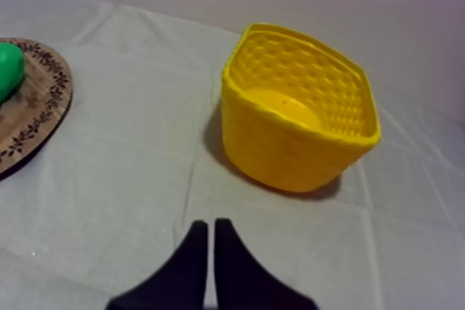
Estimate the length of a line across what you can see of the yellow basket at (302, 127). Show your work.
Physical size ≈ 16.0 cm
Opposite edges: (222, 73), (363, 153)
Size in pixels = √((363 − 222)² + (153 − 73)²) = 162 px
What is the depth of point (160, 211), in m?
0.297
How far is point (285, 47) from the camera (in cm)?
43.6
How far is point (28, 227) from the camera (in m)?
0.243
